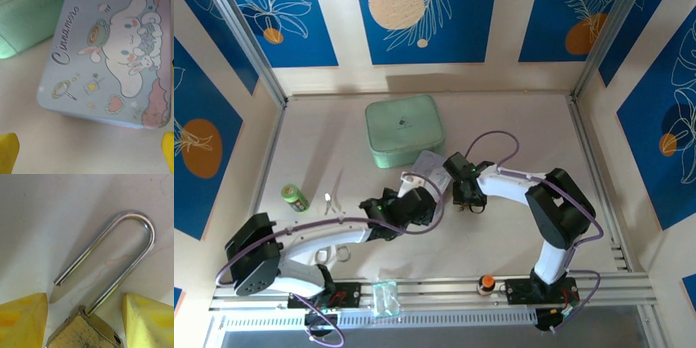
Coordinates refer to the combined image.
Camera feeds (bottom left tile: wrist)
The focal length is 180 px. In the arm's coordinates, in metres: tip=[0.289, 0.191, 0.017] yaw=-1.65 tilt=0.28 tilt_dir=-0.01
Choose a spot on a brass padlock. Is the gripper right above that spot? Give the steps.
Brass padlock: at (81, 334)
Going straight down, the gripper lands at: (85, 302)
Error right in the image ~ -0.001 m
Error up in the image ~ -0.011 m
Image right, in the arm's axes = (cos(yaw), sin(yaw)) = (cos(-1.65), sin(-1.65)) = (-0.079, -0.997)
Image up, in the arm's axes = (-sin(yaw), cos(yaw)) = (0.997, -0.079)
Move = error right * image right + error up * image up = -0.001 * (-0.079, -0.997) + (-0.011) * (0.997, -0.079) = (-0.011, 0.002) m
Target = tip + move = (0.289, 0.191) + (-0.011, 0.002) = (0.278, 0.193) m
Length of the move = sqrt((-0.011)**2 + 0.002**2) = 0.011 m
Lined up (within 0.02 m)? 0.011 < 0.02, so yes
